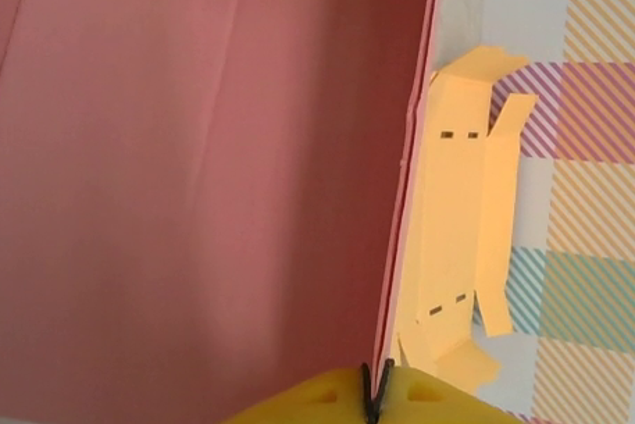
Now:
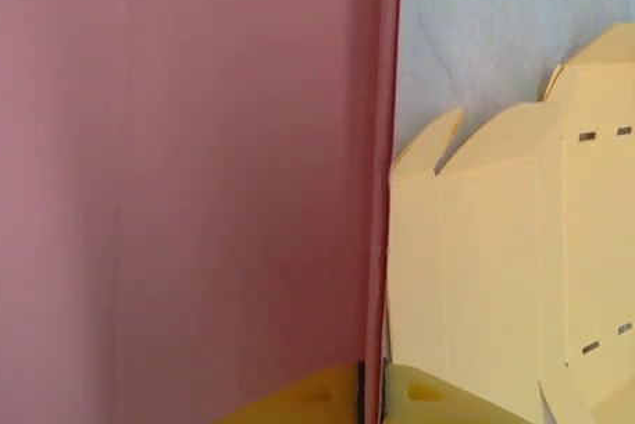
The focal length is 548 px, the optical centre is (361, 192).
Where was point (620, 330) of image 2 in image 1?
[457, 299]
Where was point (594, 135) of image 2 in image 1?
[451, 134]
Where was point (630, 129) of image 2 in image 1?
[476, 135]
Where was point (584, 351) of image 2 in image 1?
[431, 312]
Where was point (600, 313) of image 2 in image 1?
[445, 283]
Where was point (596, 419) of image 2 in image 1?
[436, 370]
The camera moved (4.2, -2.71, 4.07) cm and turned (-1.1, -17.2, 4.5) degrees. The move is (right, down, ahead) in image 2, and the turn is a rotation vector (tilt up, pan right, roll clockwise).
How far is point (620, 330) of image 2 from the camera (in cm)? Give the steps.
Same point in image 1: (457, 299)
Lens distortion: small
With the camera's turn undone = (457, 299) rotated by (1.1, 17.2, -4.5) degrees = (650, 283)
Parallax in y = 283 - 330 = -47 px
Pixels from centre = 283 - 192 = 91 px
Depth = (focal length · move down - pixels from centre · move ahead) / parallax = (548 · (-2.71) - 91 · 4.07) / (-47) = (-1485.08 - 370.37) / (-47) = -1855.45 / (-47) = 39.5 cm
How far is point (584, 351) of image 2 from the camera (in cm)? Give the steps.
Same point in image 1: (431, 312)
Lens distortion: small
With the camera's turn undone = (431, 312) rotated by (1.1, 17.2, -4.5) degrees = (620, 298)
Parallax in y = 298 - 351 = -53 px
Pixels from centre = 298 - 192 = 106 px
Depth = (focal length · move down - pixels from centre · move ahead) / parallax = (548 · (-2.71) - 106 · 4.07) / (-53) = (-1485.08 - 431.42) / (-53) = -1916.5 / (-53) = 36.2 cm
